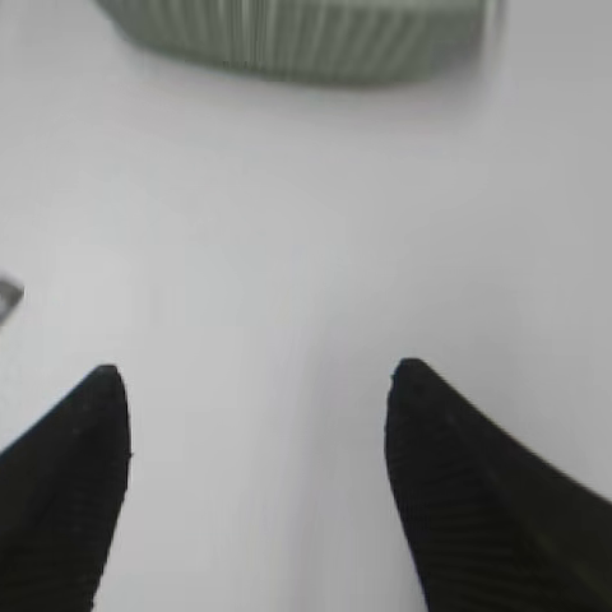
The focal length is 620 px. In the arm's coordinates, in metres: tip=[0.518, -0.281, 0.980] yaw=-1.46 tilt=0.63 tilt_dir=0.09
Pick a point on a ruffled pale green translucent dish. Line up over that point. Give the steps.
Ruffled pale green translucent dish: at (324, 41)
Spot straight below the gripper: (251, 413)
Gap right in the image ≈ 0.034 m
Gap up in the image ≈ 0.168 m
Image right, in the arm's axes = (cos(yaw), sin(yaw)) = (cos(-1.46), sin(-1.46)) = (0.111, -0.994)
Image up, in the arm's axes = (-sin(yaw), cos(yaw)) = (0.994, 0.111)
Move = gap right × image right + gap up × image up = 0.034 × (0.111, -0.994) + 0.168 × (0.994, 0.111) = (0.171, -0.015) m
Goal = tip + move = (0.518, -0.281) + (0.171, -0.015) = (0.689, -0.296) m
Length of the move = √(0.171² + (-0.015)²) = 0.172 m
Lined up to begin with (within 0.02 m)? 0.172 ≥ 0.02, so no
